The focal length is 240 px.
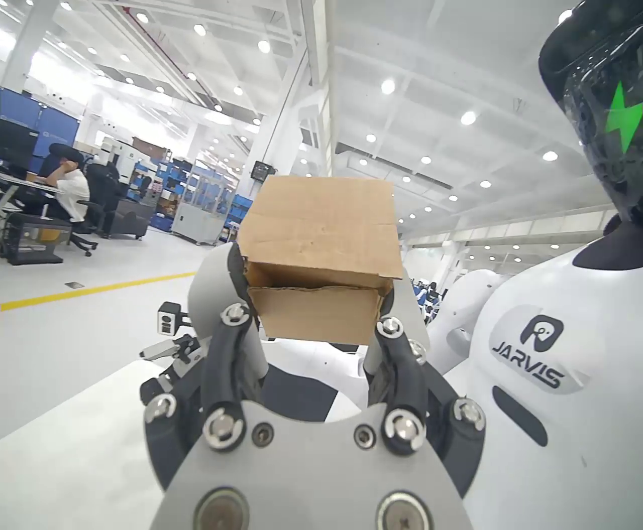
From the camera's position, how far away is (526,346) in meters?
0.200

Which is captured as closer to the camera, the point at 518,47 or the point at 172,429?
the point at 172,429

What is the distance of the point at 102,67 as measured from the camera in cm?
536.1

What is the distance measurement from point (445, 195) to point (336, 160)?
3664 mm

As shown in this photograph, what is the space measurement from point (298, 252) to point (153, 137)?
878.8cm

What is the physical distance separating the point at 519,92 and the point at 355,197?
599.4cm

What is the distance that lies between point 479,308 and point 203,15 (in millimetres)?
6582

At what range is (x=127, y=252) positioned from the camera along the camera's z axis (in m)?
3.559

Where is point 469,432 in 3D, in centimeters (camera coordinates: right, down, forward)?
(4.6, 4.8, 6.7)

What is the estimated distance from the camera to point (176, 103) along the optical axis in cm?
652.2

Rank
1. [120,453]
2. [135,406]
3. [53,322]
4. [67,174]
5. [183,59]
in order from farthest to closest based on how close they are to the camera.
[183,59], [67,174], [53,322], [135,406], [120,453]

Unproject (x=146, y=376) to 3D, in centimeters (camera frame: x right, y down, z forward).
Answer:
(-48.8, 31.4, 67.5)

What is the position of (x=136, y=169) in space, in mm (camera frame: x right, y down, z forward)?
(-3191, -1777, 4170)

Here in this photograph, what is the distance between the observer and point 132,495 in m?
0.392

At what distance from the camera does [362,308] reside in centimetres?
12.4

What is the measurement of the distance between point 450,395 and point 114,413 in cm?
74.6

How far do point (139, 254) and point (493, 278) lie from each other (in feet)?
14.908

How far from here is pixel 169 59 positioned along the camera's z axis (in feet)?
18.027

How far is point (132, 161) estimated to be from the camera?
398.8cm

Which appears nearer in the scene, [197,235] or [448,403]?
[448,403]

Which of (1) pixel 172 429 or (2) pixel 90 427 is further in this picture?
(2) pixel 90 427

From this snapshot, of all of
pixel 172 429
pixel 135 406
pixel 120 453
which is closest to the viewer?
pixel 172 429

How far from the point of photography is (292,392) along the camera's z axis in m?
1.327
